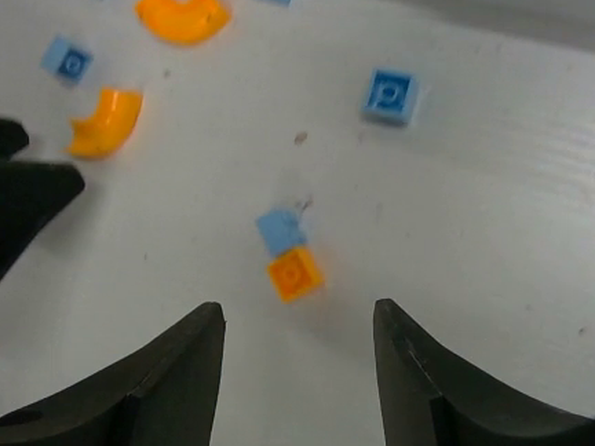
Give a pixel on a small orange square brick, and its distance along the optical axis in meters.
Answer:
[295, 274], 0.203 meters

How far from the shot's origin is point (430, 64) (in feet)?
0.655

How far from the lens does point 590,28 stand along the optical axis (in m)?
0.181

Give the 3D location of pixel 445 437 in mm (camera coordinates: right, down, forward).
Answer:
(18, 27, 66)

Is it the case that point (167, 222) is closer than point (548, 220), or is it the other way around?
point (548, 220)

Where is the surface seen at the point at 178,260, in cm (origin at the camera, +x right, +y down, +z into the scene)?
(-5.0, 1.6, 23.3)

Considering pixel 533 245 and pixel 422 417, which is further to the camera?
pixel 533 245

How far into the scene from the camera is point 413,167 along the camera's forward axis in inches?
7.86

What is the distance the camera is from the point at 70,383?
25.0 centimetres

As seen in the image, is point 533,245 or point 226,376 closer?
point 533,245

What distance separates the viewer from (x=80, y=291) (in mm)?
250

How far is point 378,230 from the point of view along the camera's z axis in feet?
0.667

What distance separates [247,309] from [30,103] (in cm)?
14.9

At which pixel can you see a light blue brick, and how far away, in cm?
(278, 231), 20.1 cm

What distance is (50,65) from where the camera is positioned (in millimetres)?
244

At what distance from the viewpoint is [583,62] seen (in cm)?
18.1

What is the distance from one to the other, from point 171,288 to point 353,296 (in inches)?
3.15

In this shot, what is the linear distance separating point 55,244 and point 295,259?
0.125m

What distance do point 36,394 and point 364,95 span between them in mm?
203
